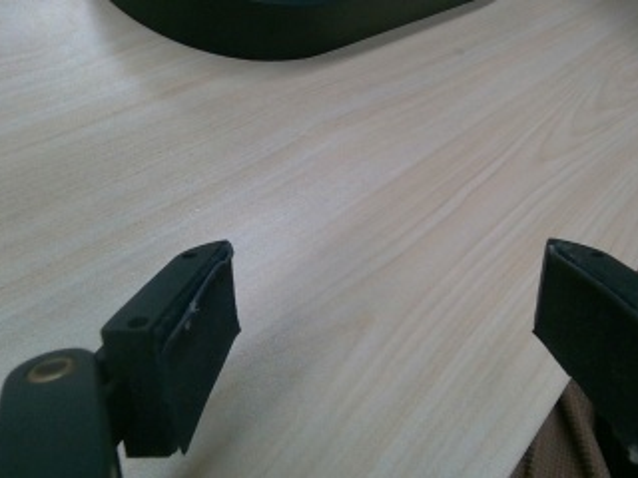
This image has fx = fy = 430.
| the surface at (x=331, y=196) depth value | 0.178m. |
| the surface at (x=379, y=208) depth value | 0.181m. |
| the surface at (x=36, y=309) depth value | 0.132m. |
